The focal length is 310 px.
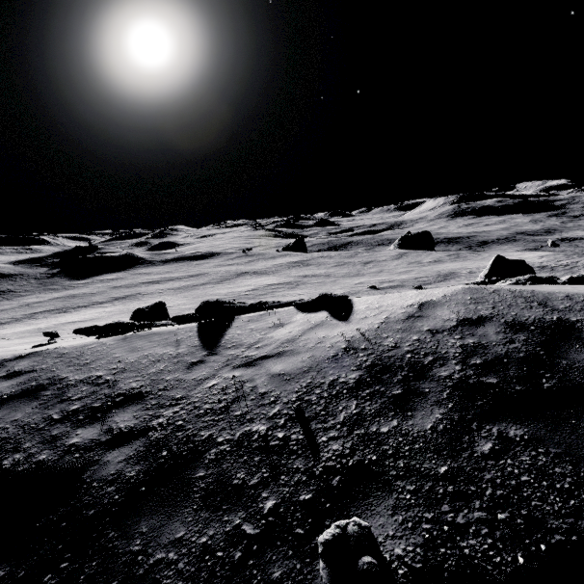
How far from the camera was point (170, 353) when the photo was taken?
22.6 ft

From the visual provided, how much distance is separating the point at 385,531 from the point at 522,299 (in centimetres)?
522

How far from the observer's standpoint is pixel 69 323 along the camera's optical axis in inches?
1673

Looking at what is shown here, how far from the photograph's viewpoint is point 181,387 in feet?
18.2

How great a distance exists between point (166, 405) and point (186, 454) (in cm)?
141

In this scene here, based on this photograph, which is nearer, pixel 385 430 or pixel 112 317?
pixel 385 430

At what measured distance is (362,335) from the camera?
570 cm

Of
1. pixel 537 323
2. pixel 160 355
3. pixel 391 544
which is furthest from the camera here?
pixel 160 355

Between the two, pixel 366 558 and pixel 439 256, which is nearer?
pixel 366 558

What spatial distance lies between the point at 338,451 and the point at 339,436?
0.22m

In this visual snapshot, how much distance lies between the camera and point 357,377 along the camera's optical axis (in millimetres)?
4646

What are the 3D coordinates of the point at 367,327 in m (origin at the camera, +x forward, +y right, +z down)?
(6.00, 1.48, 0.69)

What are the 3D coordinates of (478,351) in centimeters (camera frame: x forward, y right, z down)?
(467, 285, 91)

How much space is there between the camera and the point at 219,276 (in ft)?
261

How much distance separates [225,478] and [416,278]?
5347 cm

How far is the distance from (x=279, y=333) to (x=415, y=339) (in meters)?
3.04

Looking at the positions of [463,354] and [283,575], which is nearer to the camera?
[283,575]

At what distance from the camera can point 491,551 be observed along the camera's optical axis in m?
2.41

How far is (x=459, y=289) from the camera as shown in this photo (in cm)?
667

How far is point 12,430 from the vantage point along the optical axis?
4929mm

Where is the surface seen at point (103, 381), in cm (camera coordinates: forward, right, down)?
(603, -365, 174)

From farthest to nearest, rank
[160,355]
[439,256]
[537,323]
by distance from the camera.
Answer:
[439,256], [160,355], [537,323]

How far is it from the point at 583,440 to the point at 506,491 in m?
1.11
